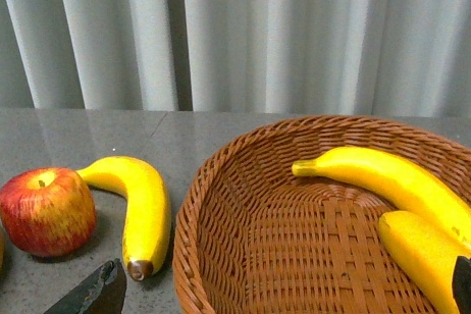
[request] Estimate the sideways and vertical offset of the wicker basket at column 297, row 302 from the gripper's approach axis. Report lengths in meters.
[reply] Right 0.028 meters, then down 0.147 meters.
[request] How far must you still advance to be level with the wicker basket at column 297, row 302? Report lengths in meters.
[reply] 0.125 meters.
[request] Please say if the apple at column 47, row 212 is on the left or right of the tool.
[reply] Left.
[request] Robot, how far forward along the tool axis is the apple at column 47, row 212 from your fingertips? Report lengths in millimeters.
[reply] 180 millimeters.
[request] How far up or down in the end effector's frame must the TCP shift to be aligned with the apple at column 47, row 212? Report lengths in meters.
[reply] Down 0.110 meters.
